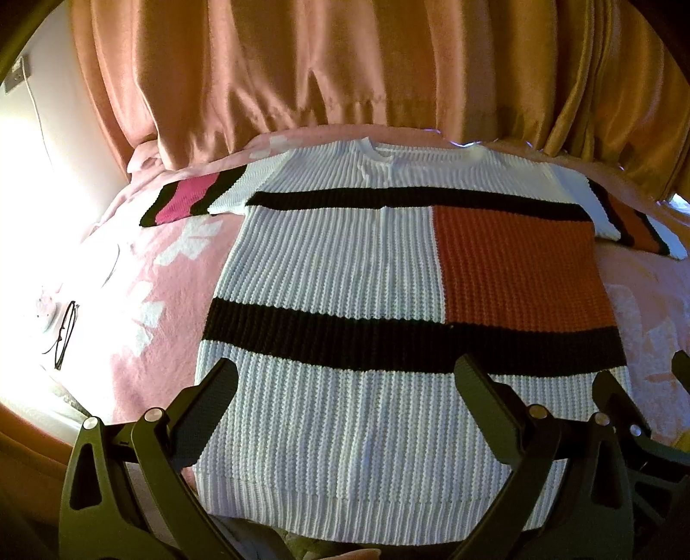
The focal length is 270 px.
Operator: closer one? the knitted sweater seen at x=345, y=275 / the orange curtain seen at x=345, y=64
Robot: the knitted sweater
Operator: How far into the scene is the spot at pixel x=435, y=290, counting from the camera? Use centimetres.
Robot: 23.1 centimetres
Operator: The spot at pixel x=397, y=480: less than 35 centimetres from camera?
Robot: yep
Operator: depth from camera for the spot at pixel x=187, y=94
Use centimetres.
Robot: 39.9 centimetres
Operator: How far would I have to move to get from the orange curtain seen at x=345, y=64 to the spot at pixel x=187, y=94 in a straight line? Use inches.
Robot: 13.5 inches
